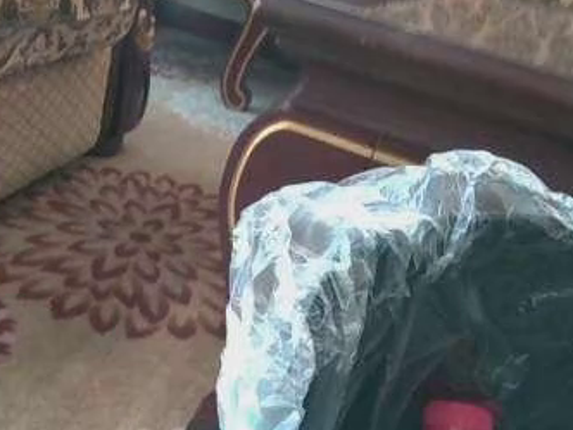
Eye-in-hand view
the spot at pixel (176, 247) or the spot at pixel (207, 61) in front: The spot at pixel (176, 247)
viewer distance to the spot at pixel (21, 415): 73 centimetres
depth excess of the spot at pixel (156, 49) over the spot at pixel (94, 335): 148 centimetres
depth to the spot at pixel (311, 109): 59 centimetres
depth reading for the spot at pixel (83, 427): 74 centimetres
